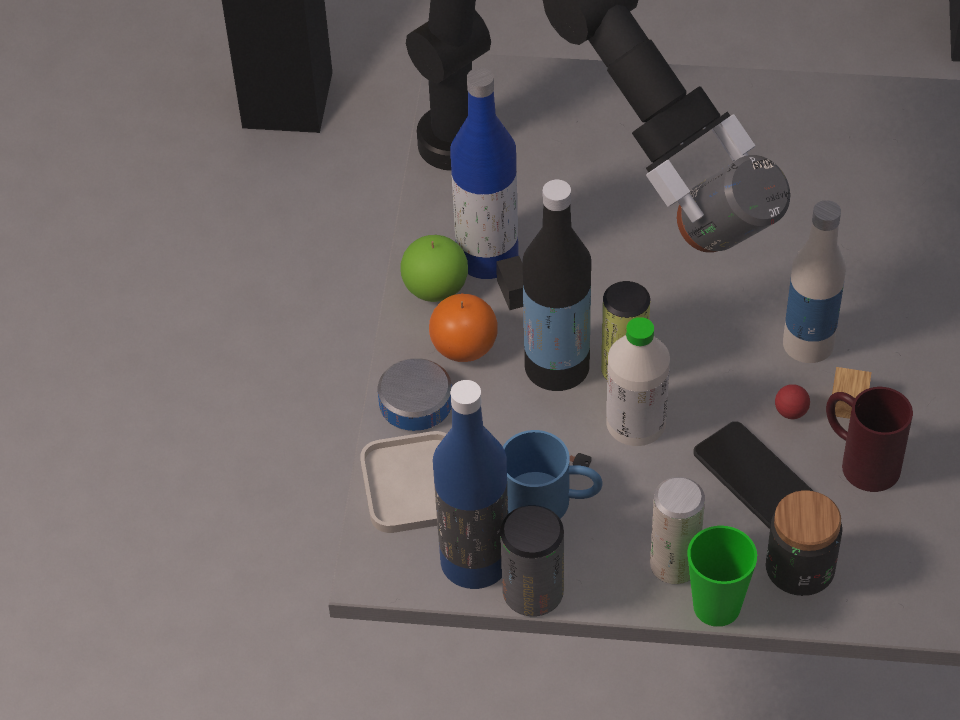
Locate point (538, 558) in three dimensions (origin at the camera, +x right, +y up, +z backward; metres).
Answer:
(0.060, -0.204, -2.267)

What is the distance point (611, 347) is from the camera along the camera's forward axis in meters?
2.431

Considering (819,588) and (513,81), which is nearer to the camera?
(819,588)

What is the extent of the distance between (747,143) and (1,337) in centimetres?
166.9

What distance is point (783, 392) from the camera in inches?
98.09

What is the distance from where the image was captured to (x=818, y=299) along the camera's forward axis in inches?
97.32

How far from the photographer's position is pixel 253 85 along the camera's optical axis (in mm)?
3827

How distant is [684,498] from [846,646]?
24.2 centimetres

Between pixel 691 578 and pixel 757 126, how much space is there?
74.0 centimetres

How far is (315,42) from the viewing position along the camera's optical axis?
3.798 metres

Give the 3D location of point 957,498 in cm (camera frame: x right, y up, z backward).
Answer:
(52.9, -15.3, -243.9)

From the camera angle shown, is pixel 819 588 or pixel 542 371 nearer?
pixel 819 588

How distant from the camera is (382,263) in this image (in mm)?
3714

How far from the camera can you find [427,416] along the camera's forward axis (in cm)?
249.5

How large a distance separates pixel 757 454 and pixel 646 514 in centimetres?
14.8

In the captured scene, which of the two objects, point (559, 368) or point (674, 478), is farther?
point (559, 368)

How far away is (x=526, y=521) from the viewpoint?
2289 millimetres
